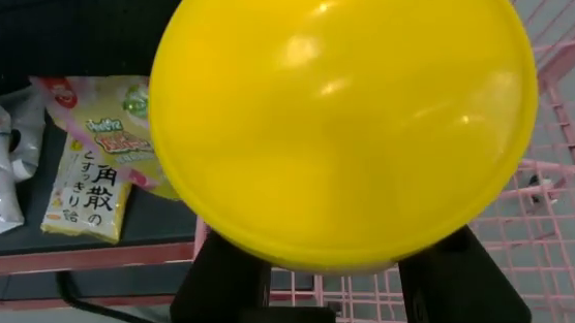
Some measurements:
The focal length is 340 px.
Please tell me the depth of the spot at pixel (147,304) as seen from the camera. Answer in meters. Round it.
0.90 meters

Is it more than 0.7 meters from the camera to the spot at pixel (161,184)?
No

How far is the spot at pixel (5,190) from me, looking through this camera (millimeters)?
538 millimeters

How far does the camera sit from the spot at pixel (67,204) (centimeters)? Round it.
50 centimeters

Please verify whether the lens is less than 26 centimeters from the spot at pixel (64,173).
No

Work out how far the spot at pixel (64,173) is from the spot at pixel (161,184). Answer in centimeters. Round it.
19 centimeters

